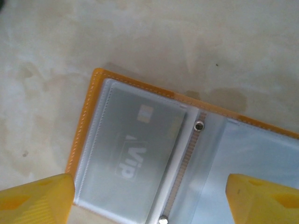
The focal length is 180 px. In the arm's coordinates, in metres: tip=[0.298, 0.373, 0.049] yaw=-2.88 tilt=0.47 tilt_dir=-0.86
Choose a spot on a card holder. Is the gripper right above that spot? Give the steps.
Card holder: pixel (201, 154)
Going straight down, the gripper lands at: (160, 165)
Gap right in the picture: about 0.027 m
Gap up in the picture: about 0.008 m
Picture right, in the arm's axes = (cos(yaw), sin(yaw)) = (cos(-2.88), sin(-2.88)) = (-0.966, -0.259)
Picture up, in the arm's axes = (-sin(yaw), cos(yaw)) = (0.259, -0.966)
Move = gap right * picture right + gap up * picture up = 0.027 * (-0.966, -0.259) + 0.008 * (0.259, -0.966) = (-0.024, -0.015) m
New position = tip + move = (0.298, 0.373) + (-0.024, -0.015) = (0.274, 0.358) m
Length of the move = sqrt((-0.024)^2 + (-0.015)^2) = 0.028 m
Lined up (within 0.02 m)? 0.028 >= 0.02, so no
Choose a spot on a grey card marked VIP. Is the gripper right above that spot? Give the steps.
Grey card marked VIP: pixel (131, 156)
Going straight down, the gripper lands at: (160, 165)
Gap right in the picture: about -0.019 m
Gap up in the picture: about 0.005 m
Picture right, in the arm's axes = (cos(yaw), sin(yaw)) = (cos(-2.88), sin(-2.88)) = (-0.966, -0.259)
Picture up, in the arm's axes = (-sin(yaw), cos(yaw)) = (0.259, -0.966)
Move = gap right * picture right + gap up * picture up = -0.019 * (-0.966, -0.259) + 0.005 * (0.259, -0.966) = (0.020, 0.000) m
New position = tip + move = (0.298, 0.373) + (0.020, 0.000) = (0.318, 0.373) m
Length of the move = sqrt(0.020^2 + 0.000^2) = 0.02000 m
Lined up (within 0.02 m)? 0.02000 >= 0.02, so no
